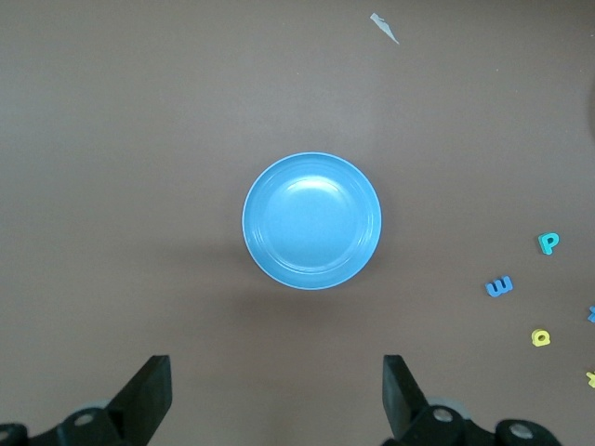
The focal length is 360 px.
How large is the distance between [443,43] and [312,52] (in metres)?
0.185

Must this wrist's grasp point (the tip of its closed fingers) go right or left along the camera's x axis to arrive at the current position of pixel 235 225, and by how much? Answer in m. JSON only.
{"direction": "left", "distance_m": 0.085}

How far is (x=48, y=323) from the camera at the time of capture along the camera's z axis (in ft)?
1.804

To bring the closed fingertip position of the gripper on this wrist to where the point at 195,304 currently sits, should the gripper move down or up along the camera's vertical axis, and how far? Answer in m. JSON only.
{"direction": "down", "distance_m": 0.056}

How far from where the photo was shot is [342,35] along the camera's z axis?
50.0 cm

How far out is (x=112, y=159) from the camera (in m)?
0.517

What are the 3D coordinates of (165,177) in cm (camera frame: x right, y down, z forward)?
(-19.5, -7.1, 52.2)

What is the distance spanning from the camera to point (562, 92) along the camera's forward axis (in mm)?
516

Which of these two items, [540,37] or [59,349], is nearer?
[540,37]

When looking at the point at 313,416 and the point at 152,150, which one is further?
the point at 313,416

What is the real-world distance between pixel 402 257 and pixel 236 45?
0.389 meters

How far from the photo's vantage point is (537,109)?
51.8 cm

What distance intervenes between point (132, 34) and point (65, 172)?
0.713 feet

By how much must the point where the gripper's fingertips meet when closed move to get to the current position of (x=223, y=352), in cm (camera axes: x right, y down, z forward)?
(-11.0, 13.4, 39.7)

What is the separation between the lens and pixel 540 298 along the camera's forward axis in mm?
558

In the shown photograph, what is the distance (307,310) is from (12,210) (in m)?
0.461

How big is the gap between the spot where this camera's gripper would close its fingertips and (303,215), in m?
0.373

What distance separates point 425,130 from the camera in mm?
520

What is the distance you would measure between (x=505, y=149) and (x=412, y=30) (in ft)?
0.715

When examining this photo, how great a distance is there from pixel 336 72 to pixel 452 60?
166 millimetres

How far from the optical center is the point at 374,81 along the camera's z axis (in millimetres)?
509

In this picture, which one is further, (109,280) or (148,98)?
(109,280)

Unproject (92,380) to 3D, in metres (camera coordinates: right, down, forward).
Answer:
(-0.328, 0.242, 0.563)

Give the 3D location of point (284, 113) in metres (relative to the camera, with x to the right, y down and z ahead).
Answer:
(-0.023, -0.161, 0.513)

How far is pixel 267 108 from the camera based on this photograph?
1.677ft
